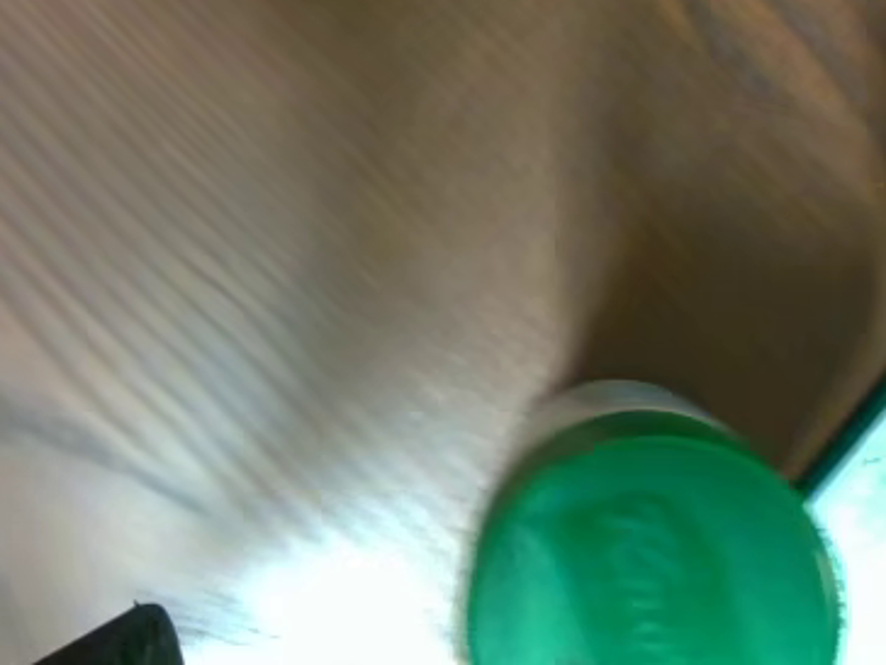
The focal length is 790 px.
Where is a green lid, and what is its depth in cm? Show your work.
Pixel: (655, 610)
Endpoints: (468, 607), (838, 607)
Apparent size = 838 - 468 = 370 px
Physical size ≈ 6.5 cm
Depth = focal length × physical size / apparent size = 790 × 6.5 / 370 = 13.9 cm
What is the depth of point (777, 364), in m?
0.21
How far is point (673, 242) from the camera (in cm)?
20.7
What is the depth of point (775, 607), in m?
0.14
